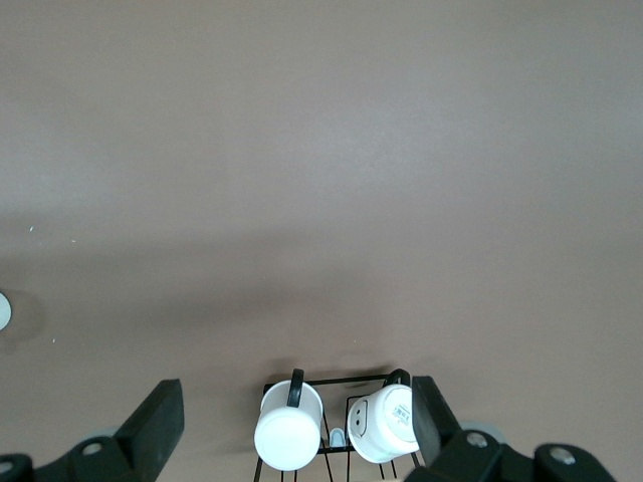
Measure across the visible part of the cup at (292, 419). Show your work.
True size ≈ 8.0 cm
Edge pixels: (259, 417), (320, 422)
Size in pixels = √((320 − 259)² + (422 − 417)²) = 61 px
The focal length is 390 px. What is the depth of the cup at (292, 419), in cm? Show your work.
Depth = focal length × true size / size in pixels = 390 × 8.0 / 61 = 51.1 cm
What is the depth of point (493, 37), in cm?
58.1
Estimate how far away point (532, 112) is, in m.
0.599
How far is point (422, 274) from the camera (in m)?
0.633
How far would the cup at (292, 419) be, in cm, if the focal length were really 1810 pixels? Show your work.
Depth = focal length × true size / size in pixels = 1810 × 8.0 / 61 = 237.4 cm
